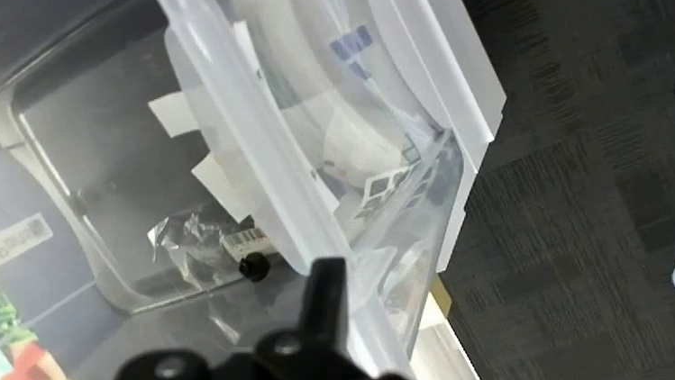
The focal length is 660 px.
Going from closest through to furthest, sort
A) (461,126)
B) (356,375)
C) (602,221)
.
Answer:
1. (356,375)
2. (461,126)
3. (602,221)

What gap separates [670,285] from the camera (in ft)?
4.689

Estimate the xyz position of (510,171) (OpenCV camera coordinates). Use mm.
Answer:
(389, -42, 1458)

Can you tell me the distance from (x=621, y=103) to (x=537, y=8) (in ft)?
0.858

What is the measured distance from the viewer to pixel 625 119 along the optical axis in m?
1.335

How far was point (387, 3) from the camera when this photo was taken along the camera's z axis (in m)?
0.837

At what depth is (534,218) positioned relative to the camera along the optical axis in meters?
1.476

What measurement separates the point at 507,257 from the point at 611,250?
0.235 meters

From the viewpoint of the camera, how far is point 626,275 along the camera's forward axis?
57.30 inches

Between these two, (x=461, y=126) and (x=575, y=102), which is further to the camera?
(x=575, y=102)

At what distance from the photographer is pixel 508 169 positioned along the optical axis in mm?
1457

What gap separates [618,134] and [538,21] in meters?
0.293

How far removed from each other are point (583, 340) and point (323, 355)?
5.218ft

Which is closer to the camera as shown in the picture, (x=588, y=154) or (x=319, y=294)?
(x=319, y=294)

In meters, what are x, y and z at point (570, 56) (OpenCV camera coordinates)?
(0.477, -0.275, 1.328)

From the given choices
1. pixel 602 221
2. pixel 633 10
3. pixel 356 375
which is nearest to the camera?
pixel 356 375

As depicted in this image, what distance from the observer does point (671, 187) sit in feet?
4.444

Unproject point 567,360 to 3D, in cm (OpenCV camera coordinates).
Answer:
(56.8, 42.3, 157.5)

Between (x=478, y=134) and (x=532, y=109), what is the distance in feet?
1.487

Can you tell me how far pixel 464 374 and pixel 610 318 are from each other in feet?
1.316

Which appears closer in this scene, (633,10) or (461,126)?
(461,126)

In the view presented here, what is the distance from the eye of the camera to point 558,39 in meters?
1.325

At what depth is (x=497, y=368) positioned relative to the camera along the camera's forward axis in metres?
1.643
